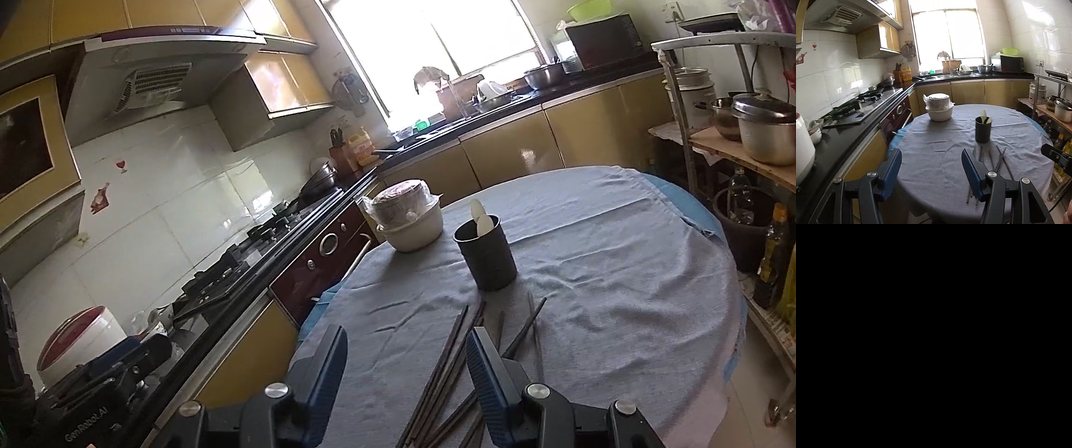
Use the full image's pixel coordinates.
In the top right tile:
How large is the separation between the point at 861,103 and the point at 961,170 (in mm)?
851

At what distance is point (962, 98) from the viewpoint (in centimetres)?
147.7

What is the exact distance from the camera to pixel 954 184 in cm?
34.3

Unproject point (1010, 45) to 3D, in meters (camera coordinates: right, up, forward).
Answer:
(1.373, 1.206, 1.636)

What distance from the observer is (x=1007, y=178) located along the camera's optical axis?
31.3 cm

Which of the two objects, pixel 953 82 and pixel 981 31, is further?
pixel 981 31

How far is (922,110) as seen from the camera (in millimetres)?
1559

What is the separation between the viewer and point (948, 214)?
9.74 inches

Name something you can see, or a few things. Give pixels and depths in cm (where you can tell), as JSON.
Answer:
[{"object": "sink", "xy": [947, 74]}, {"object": "gas stove", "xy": [859, 104]}, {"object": "microwave", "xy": [1008, 63], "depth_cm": 141.5}, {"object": "range hood", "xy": [845, 16]}, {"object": "window", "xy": [947, 35]}]

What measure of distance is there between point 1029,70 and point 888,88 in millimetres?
2029

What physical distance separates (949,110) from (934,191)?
505 millimetres

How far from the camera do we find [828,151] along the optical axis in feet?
0.994

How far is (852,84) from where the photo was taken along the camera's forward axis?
3.446 feet

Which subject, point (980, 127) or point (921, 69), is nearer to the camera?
point (980, 127)

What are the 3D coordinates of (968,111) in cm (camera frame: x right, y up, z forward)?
(24.8, 0.2, 87.2)

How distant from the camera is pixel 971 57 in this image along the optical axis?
6.064 ft

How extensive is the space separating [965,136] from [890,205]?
540 mm

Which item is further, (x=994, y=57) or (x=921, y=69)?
(x=921, y=69)
